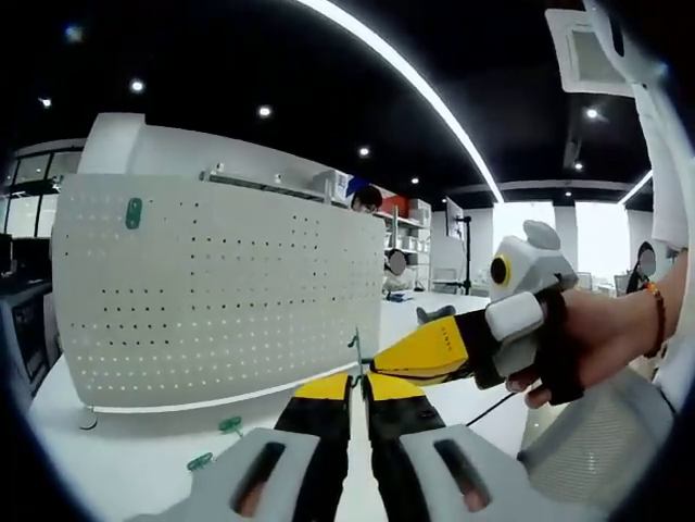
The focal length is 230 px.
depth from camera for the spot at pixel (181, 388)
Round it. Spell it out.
Twenty-six centimetres

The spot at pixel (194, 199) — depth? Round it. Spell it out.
Twenty-eight centimetres

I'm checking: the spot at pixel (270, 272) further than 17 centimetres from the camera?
Yes

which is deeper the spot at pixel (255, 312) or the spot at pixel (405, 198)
The spot at pixel (405, 198)

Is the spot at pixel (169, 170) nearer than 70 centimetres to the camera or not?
No

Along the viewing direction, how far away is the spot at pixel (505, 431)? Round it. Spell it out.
Twenty-three centimetres

